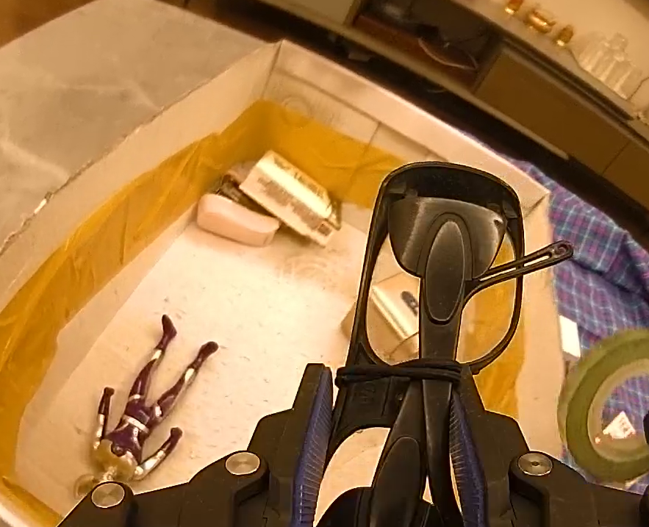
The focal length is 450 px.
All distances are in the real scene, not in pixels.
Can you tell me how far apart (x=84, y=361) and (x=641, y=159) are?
1.72 m

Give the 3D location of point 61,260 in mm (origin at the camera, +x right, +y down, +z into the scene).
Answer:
(-115, -1, 173)

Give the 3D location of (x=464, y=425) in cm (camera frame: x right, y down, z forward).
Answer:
(2.9, 3.4, 8.8)

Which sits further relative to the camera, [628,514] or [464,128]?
[464,128]

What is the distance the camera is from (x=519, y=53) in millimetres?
1256

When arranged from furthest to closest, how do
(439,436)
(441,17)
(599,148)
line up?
1. (441,17)
2. (599,148)
3. (439,436)

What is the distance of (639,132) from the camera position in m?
1.27

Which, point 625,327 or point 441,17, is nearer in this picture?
point 625,327

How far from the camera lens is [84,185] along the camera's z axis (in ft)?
0.55

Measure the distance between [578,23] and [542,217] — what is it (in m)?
1.63

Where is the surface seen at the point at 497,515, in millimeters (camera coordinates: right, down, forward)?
(27, 42, 63)

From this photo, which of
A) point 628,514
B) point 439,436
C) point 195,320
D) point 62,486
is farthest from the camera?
point 195,320

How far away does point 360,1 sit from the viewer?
131.4cm

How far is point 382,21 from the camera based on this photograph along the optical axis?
1.41 meters

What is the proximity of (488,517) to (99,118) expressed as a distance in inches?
16.12

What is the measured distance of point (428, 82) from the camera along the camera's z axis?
1.60 meters

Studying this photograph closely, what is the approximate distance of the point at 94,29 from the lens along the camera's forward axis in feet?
1.45

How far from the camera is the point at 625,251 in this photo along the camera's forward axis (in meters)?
0.45

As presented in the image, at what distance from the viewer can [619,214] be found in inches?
62.85

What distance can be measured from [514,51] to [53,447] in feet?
4.95

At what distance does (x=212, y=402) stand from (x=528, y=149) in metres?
1.63

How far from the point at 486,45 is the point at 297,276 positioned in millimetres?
1499

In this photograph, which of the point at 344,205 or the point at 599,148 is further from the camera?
the point at 599,148
